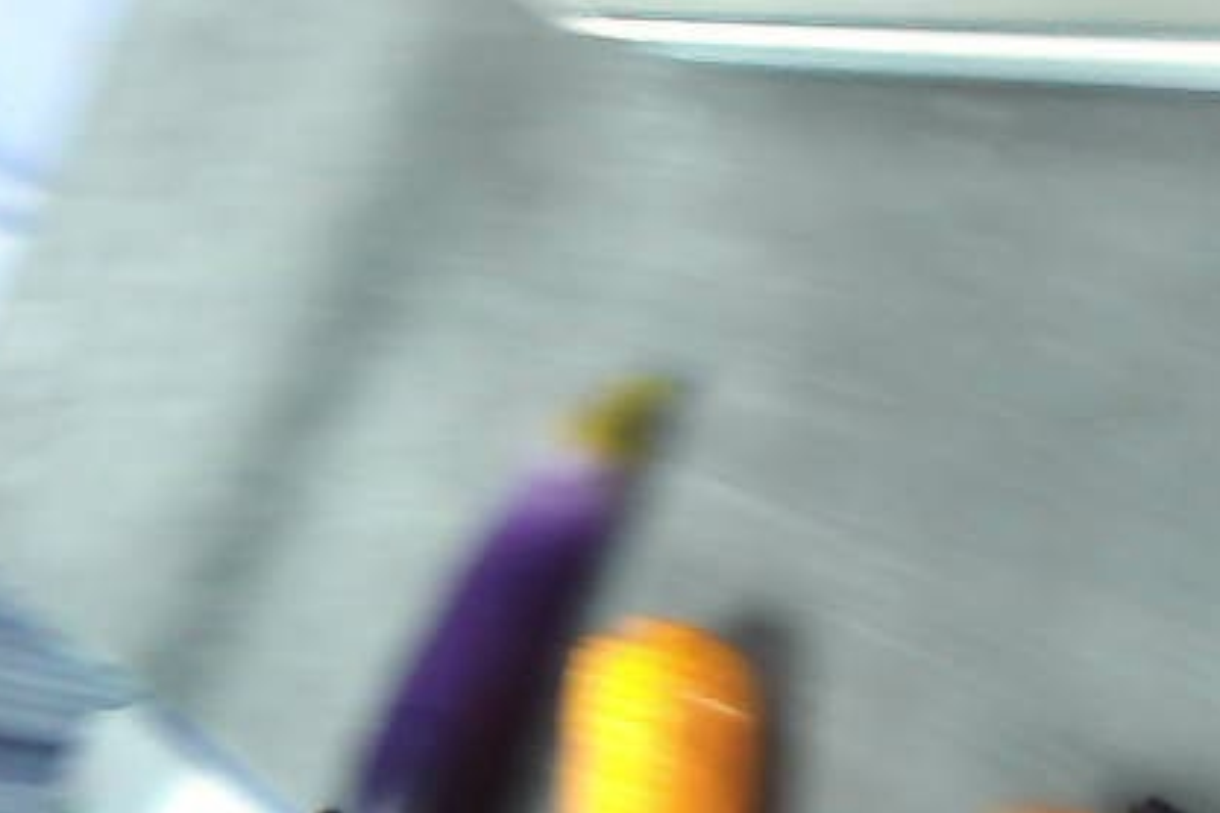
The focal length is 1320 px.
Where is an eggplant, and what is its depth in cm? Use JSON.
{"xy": [485, 682], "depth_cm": 41.6}
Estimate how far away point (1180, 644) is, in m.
0.315
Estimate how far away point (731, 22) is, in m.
0.413
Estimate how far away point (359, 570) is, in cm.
50.6
